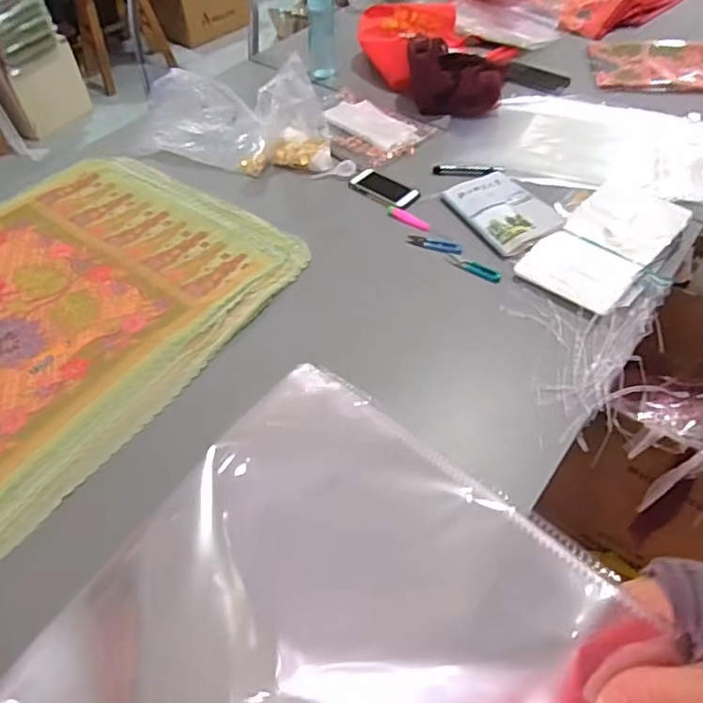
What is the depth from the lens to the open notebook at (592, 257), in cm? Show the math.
Edges: (515, 274), (691, 212)
Real size parallel to the image plane ~ 33.1 cm
Size in pixels = sqrt((691 - 515)**2 + (274 - 212)**2) = 187 px
Focal length ~ 570 px
Distance from the camera = focal length * real size / size in pixels = 570 * 33.1 / 187 = 100.9 cm
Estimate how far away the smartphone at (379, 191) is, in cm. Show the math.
Edges: (354, 176), (413, 203)
Real size parallel to the image plane ~ 12.9 cm
Size in pixels = sqrt((413 - 354)**2 + (203 - 176)**2) = 65 px
Distance from the camera = focal length * real size / size in pixels = 570 * 12.9 / 65 = 113.1 cm
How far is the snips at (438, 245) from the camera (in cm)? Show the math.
Edges: (407, 238), (462, 251)
Real size parallel to the image plane ~ 10.3 cm
Size in pixels = sqrt((462 - 407)**2 + (251 - 238)**2) = 57 px
Distance from the camera = focal length * real size / size in pixels = 570 * 10.3 / 57 = 103.0 cm
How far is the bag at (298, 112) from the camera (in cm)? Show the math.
Edges: (290, 54), (320, 172)
Real size parallel to the image plane ~ 24.3 cm
Size in pixels = sqrt((320 - 290)**2 + (172 - 54)**2) = 122 px
Distance from the camera = focal length * real size / size in pixels = 570 * 24.3 / 122 = 113.5 cm
